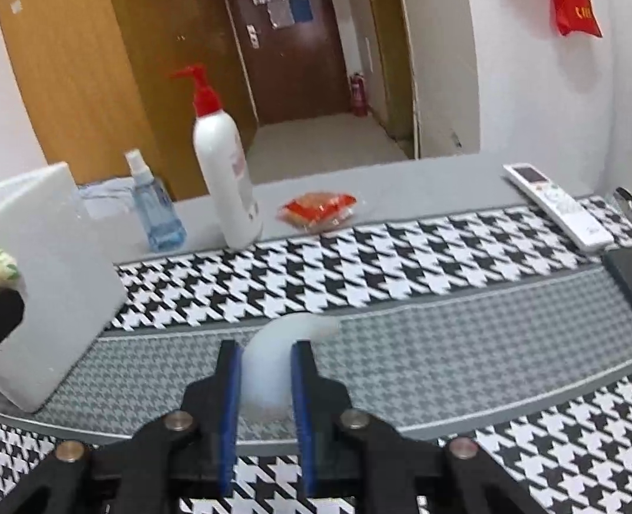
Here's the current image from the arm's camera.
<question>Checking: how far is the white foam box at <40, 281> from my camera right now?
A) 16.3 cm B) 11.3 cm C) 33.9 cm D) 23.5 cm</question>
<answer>D</answer>
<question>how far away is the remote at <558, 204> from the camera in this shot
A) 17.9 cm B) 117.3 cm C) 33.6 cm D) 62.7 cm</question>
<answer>C</answer>
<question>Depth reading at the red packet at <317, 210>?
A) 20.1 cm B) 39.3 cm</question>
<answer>B</answer>
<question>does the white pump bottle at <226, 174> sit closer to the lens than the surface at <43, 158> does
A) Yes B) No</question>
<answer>A</answer>
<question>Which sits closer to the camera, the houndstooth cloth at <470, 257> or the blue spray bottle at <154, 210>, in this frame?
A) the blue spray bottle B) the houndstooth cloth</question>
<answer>B</answer>
